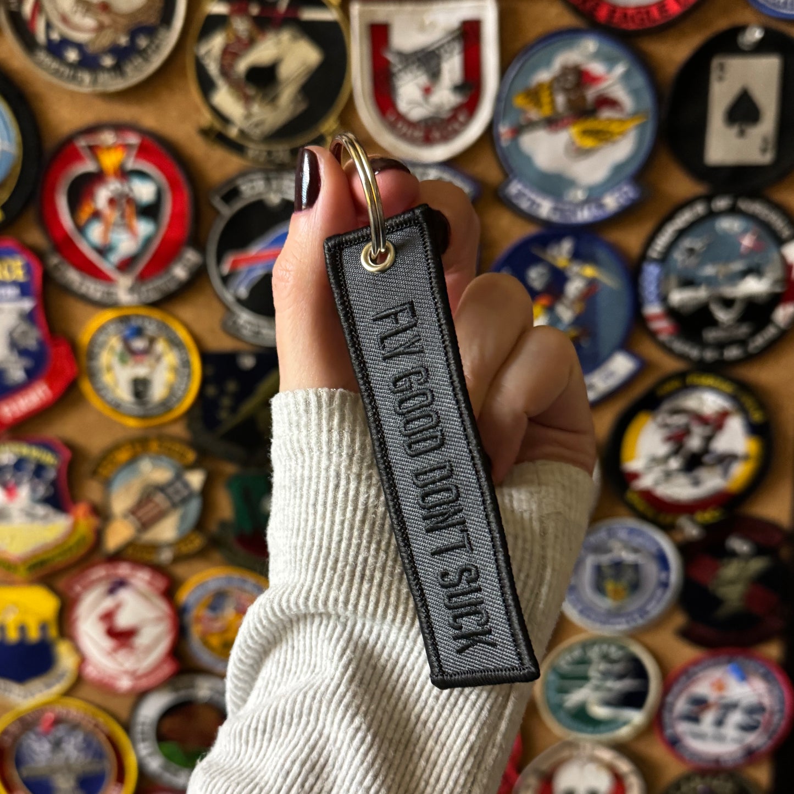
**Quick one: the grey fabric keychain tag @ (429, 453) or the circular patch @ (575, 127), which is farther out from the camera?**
Looks like the circular patch.

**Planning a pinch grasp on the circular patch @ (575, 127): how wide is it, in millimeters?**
Around 90 mm, I'd say.

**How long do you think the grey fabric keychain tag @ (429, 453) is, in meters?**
0.159 m or so.

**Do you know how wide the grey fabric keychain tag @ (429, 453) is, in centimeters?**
Roughly 2.9 cm.

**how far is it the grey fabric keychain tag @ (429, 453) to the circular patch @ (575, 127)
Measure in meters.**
It's about 0.235 m.

